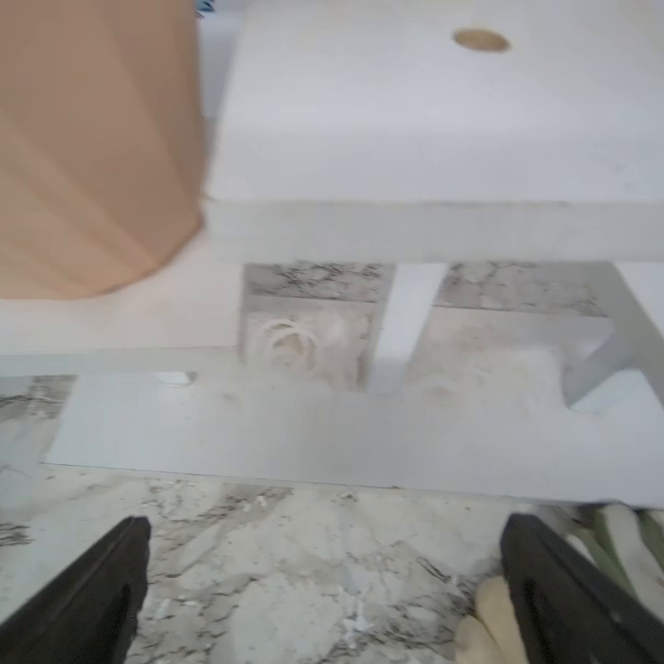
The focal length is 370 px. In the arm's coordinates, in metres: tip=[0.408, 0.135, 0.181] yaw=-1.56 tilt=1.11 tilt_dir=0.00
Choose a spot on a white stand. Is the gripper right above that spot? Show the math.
White stand: at (474, 145)
Where the gripper would land: (312, 594)
Error right in the picture ≈ 0.032 m
Error up in the picture ≈ 0.063 m
Picture right, in the arm's axes = (cos(yaw), sin(yaw)) = (cos(-1.56), sin(-1.56)) = (0.011, -1.000)
Picture up, in the arm's axes = (-sin(yaw), cos(yaw)) = (1.000, 0.011)
Move = error right · picture right + error up · picture up = 0.032 · (0.011, -1.000) + 0.063 · (1.000, 0.011) = (0.063, -0.031) m
Target = tip + move = (0.408, 0.135) + (0.063, -0.031) = (0.471, 0.104) m
Length of the move = √(0.063² + (-0.031)²) = 0.070 m
Lined up (within 0.02 m)? 0.070 ≥ 0.02, so no
